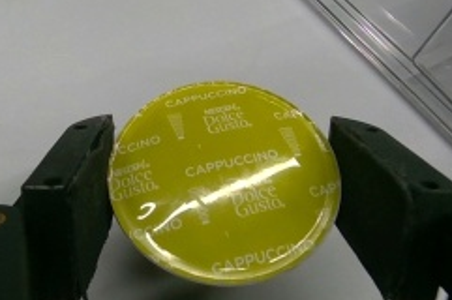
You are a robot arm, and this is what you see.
How wide is the yellow-lidded Dolce Gusto cappuccino capsule near x=226, y=175 where the fingers would close on it?

2.0 inches

depth from camera for the yellow-lidded Dolce Gusto cappuccino capsule near x=226, y=175

3.6 inches

